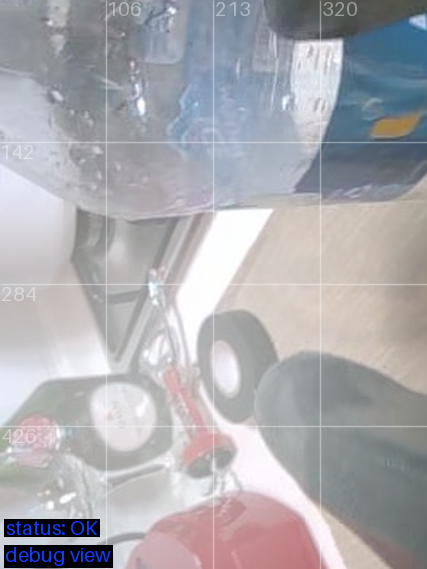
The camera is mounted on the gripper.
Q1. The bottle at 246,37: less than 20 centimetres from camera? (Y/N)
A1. Y

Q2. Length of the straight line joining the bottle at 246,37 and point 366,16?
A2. approx 2.1 centimetres

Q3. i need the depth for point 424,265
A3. Looks like 28.3 centimetres.

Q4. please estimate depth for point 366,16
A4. 9.3 centimetres or so.

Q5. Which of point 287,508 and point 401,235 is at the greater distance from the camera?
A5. Point 287,508 is farther.

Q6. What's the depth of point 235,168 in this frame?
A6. That's 11.7 centimetres.

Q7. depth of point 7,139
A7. The depth is 11.0 centimetres.

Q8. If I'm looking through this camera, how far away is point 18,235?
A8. Estimated at 51.7 centimetres.

